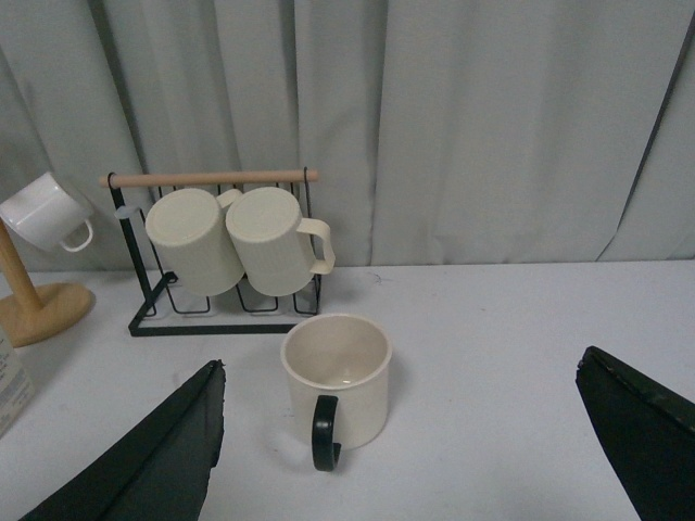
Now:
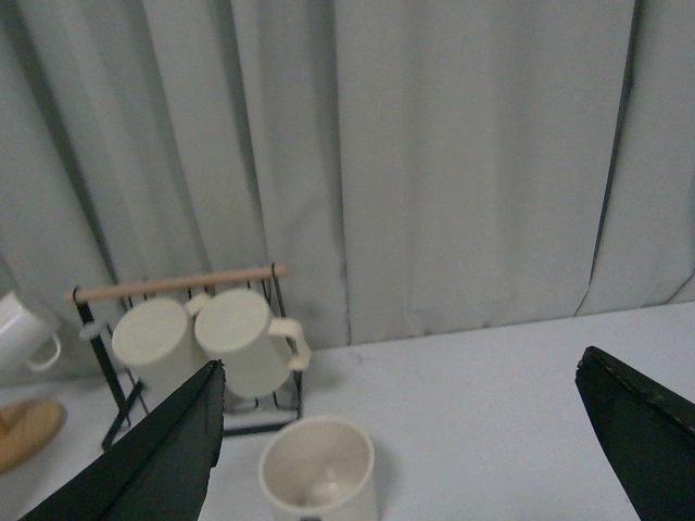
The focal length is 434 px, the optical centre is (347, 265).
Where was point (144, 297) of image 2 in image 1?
[175, 189]
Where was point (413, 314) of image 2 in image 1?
[435, 240]
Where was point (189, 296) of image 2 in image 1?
[219, 192]
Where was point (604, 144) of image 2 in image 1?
[661, 77]
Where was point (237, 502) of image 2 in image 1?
[253, 386]
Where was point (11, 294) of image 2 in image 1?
[47, 175]
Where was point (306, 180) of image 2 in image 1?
[346, 86]
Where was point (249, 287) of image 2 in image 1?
[279, 188]
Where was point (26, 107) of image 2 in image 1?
out of view
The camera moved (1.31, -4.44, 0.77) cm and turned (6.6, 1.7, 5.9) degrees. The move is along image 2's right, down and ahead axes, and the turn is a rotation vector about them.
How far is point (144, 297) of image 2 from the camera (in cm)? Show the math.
Match in image 1: (175, 189)
Lens distortion: small
With the camera's turn undone = (175, 189) rotated by (-6.6, -1.7, -5.9) degrees = (158, 258)
Shift in y = 258 - 297 = -39 px
Pixels from centre = 258 - 265 = -7 px
Depth = (focal length · move down - pixels from centre · move ahead) / shift = (434 · (-4.44) - (-7) · 0.77) / (-39) = (-1926.96 - (-5.39)) / (-39) = -1921.57 / (-39) = 49.3 cm
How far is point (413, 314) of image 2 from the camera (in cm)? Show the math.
Match in image 1: (435, 240)
Lens distortion: small
With the camera's turn undone = (435, 240) rotated by (-6.6, -1.7, -5.9) degrees = (421, 282)
Shift in y = 282 - 314 = -32 px
Pixels from centre = 282 - 265 = 17 px
Depth = (focal length · move down - pixels from centre · move ahead) / shift = (434 · (-4.44) - 17 · 0.77) / (-32) = (-1926.96 - 13.09) / (-32) = -1940.05 / (-32) = 60.6 cm
